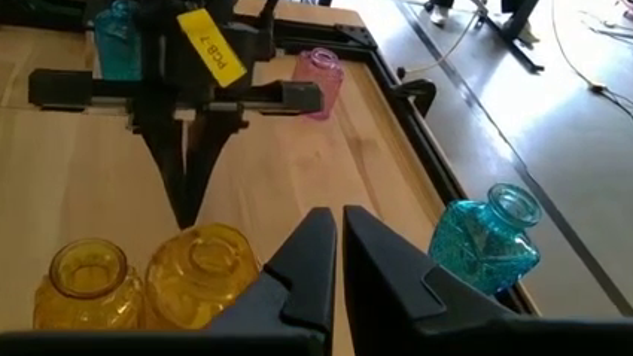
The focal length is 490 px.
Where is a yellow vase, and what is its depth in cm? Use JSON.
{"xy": [90, 295], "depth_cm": 23.1}
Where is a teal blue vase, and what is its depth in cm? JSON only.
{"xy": [483, 248], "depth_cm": 41.8}
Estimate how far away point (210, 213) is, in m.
0.481
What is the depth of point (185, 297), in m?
0.256
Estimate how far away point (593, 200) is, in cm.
218.4
